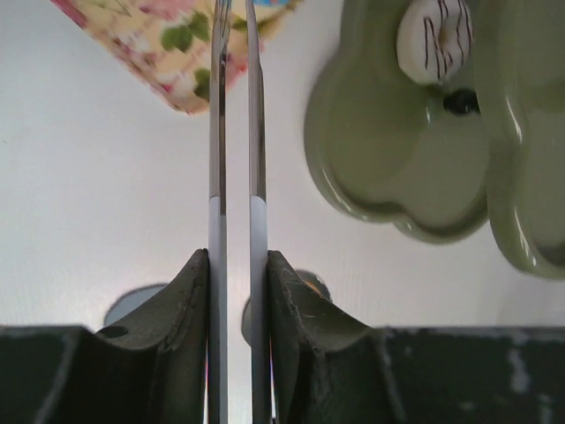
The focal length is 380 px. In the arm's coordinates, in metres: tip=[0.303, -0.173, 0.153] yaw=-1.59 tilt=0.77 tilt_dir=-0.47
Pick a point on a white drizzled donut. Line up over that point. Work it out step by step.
White drizzled donut: at (435, 33)
Where the gripper would land: (165, 200)
Gap right in the image ≈ 0.213 m
Gap up in the image ≈ 0.127 m
Image right, in the arm's axes = (cos(yaw), sin(yaw)) = (cos(-1.59), sin(-1.59)) = (-0.019, -1.000)
Image up, in the arm's axes = (-sin(yaw), cos(yaw)) = (1.000, -0.019)
Move = gap right × image right + gap up × image up = 0.213 × (-0.019, -1.000) + 0.127 × (1.000, -0.019) = (0.123, -0.215) m
Goal = tip + move = (0.303, -0.173) + (0.123, -0.215) = (0.426, -0.388) m
Distance to move = √(0.123² + (-0.215)²) = 0.248 m
Lined up before the move (within 0.02 m)? 0.248 ≥ 0.02, so no
